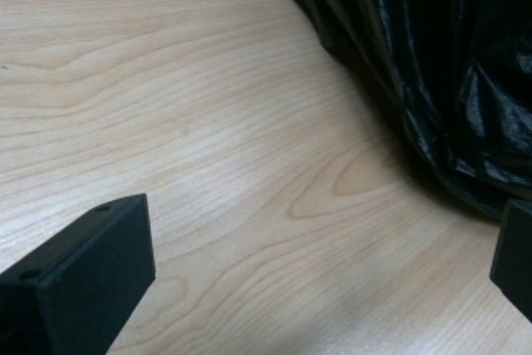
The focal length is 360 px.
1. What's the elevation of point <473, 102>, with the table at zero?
5 cm
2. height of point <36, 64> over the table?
0 cm
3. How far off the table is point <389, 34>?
5 cm
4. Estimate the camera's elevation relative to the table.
13 cm
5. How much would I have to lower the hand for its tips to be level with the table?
4 cm
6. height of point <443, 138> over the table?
3 cm
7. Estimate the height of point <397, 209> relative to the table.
0 cm
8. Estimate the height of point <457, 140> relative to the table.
3 cm
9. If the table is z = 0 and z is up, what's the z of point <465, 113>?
4 cm
